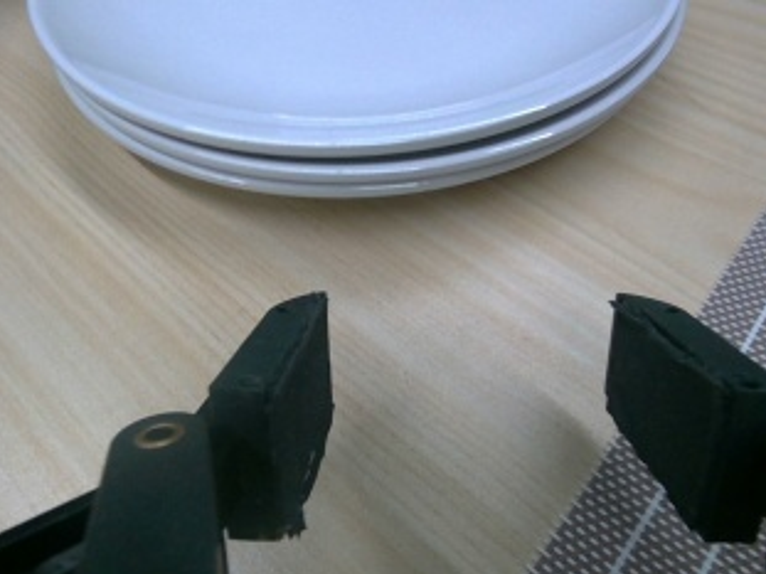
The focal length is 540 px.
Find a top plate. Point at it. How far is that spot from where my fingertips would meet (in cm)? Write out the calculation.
Where the fingertips would meet: at (465, 326), depth ≈ 11.2 cm
Top plate: at (291, 77), depth ≈ 17.6 cm
Forward = object depth − fingertip depth = 17.6 − 11.2 = 6.4 cm
Right of the fingertips ≈ -5.2 cm
Down from the fingertips ≈ -7.8 cm
Total distance = √(forward² + right² + down²) = √(6.4² + (-5.2)² + (-7.8)²) = 11.4 cm
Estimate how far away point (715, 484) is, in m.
0.068
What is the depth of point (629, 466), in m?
0.110
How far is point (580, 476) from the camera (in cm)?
11.0
